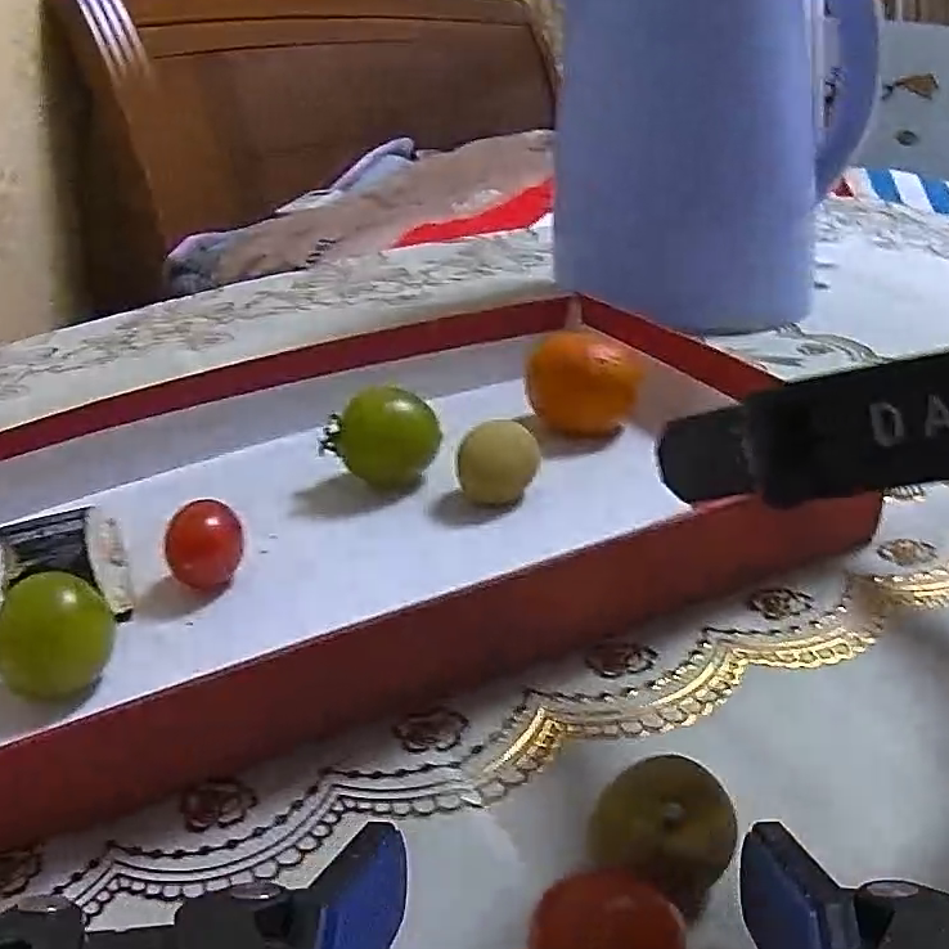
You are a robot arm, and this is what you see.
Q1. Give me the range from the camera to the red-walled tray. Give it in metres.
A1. 0.208 meters

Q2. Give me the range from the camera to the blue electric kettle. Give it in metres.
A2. 0.436 meters

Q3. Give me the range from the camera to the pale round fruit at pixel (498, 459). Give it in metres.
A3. 0.305 meters

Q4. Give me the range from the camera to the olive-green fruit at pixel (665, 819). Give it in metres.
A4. 0.172 meters

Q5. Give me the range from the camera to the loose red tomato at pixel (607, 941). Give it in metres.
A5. 0.151 meters

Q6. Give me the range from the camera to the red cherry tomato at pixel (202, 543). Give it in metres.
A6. 0.269 meters

